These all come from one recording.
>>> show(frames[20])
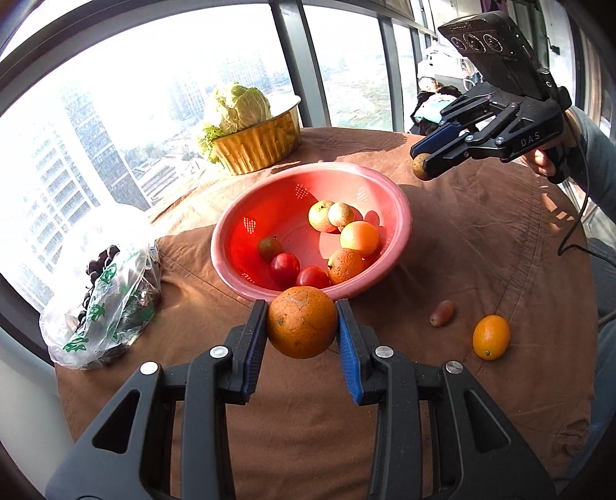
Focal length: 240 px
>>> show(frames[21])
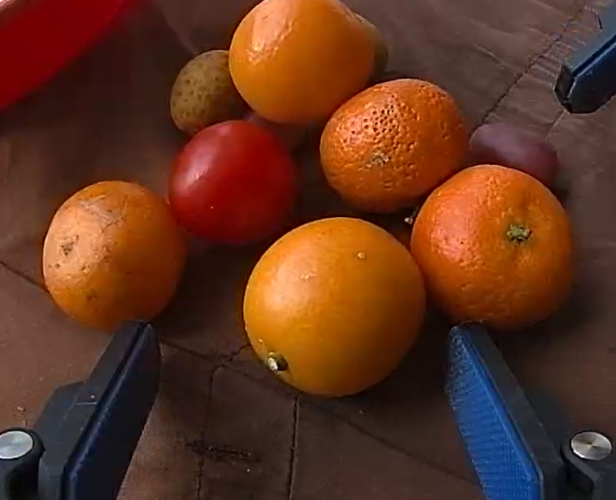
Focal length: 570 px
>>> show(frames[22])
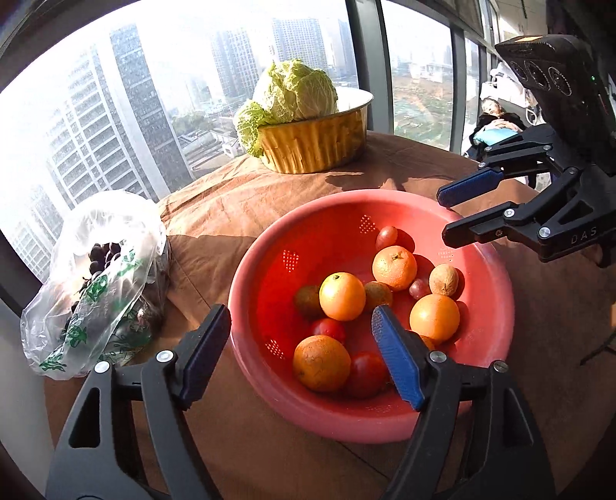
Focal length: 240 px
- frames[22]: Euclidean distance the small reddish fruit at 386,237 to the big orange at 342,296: 3.0 inches
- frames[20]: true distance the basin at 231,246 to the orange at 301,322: 6.3 inches
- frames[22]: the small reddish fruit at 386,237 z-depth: 7.9 inches
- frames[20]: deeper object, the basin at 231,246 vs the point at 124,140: the point at 124,140
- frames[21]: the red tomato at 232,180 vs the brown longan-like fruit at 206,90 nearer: the red tomato
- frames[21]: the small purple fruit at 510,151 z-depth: 5.7 inches
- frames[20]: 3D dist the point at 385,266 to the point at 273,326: 3.8 inches
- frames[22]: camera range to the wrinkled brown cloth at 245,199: 13.5 inches
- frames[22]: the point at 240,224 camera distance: 11.9 inches
